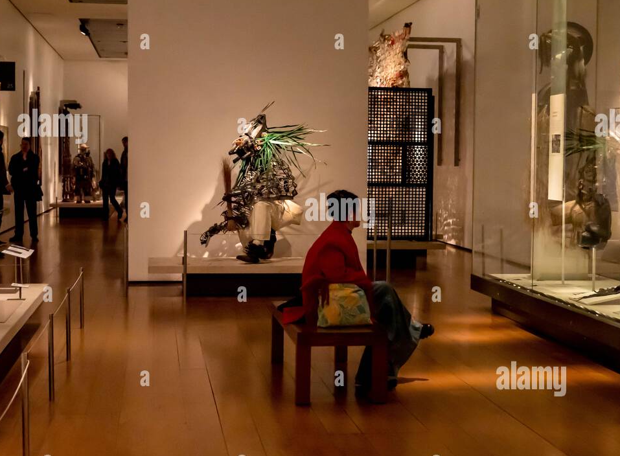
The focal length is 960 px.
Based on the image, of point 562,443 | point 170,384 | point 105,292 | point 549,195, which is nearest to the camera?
point 562,443

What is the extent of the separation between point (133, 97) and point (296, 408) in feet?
21.3

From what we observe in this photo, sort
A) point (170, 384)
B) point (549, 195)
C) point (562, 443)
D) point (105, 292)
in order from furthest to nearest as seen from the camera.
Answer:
1. point (105, 292)
2. point (549, 195)
3. point (170, 384)
4. point (562, 443)

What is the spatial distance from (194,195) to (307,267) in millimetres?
5689

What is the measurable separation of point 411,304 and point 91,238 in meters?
9.53

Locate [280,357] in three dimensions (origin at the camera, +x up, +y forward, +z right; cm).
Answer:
(-96, 712, -22)

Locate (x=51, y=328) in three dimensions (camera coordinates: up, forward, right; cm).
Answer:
(-61, 584, -156)

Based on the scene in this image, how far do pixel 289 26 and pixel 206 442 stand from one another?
7.53m

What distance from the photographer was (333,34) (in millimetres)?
11810

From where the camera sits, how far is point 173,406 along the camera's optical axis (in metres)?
5.89

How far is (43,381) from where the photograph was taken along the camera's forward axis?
6531mm

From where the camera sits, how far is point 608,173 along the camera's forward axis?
293 inches

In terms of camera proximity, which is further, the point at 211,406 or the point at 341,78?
the point at 341,78

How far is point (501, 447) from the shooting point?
16.6 ft

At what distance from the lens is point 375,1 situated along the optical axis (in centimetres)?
1869

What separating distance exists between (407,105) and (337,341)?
9.26m

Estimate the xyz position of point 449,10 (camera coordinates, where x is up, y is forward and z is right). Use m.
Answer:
(3.85, 16.95, 2.48)

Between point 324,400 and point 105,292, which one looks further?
point 105,292

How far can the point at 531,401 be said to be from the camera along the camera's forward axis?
19.9 ft

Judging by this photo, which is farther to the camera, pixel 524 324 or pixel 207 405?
pixel 524 324

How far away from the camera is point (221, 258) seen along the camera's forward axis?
11018mm

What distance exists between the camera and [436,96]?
17.4 meters

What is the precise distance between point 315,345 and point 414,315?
384cm
